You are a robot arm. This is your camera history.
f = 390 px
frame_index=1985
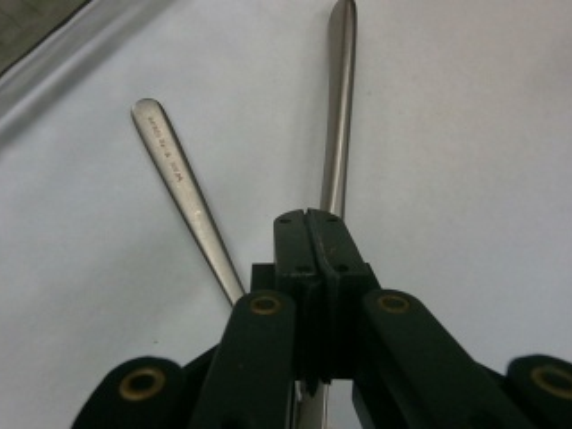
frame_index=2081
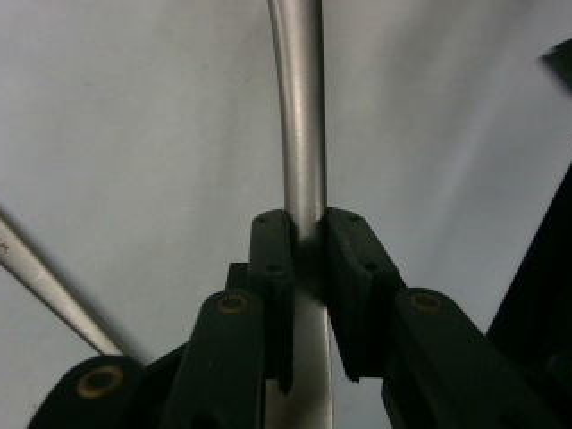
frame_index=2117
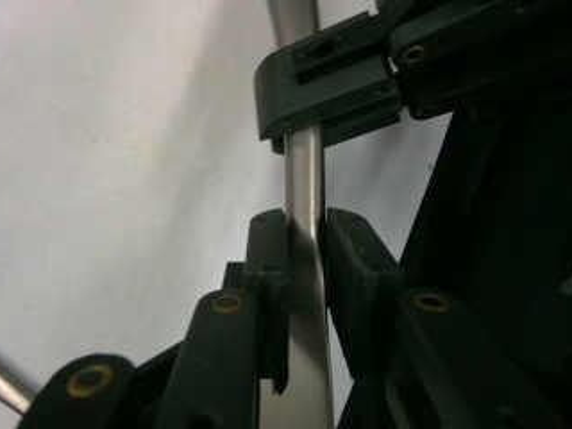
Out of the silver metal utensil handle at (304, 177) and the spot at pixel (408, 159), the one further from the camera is the spot at pixel (408, 159).
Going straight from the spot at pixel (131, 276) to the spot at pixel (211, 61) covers 10.0 cm.
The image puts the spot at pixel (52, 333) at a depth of 15.2 cm.
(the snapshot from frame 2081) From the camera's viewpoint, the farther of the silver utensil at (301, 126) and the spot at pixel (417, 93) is the spot at pixel (417, 93).
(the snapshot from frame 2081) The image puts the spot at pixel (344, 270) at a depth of 7.9 cm.
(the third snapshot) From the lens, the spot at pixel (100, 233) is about 15.8 cm away.
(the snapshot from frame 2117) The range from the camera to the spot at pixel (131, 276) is 15.9 cm.
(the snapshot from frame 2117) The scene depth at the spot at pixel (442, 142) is 18.9 cm.
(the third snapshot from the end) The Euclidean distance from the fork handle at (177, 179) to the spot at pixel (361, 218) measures 7.7 cm.
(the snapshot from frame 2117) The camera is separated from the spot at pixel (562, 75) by 10.5 cm.
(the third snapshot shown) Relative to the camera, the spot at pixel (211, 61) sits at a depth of 17.2 cm.
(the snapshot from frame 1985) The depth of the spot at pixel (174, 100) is 16.0 cm.
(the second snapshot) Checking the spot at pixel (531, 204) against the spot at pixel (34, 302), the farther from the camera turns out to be the spot at pixel (531, 204).
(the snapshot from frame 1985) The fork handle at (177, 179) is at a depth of 15.4 cm.
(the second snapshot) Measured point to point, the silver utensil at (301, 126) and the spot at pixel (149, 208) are 7.7 cm apart.
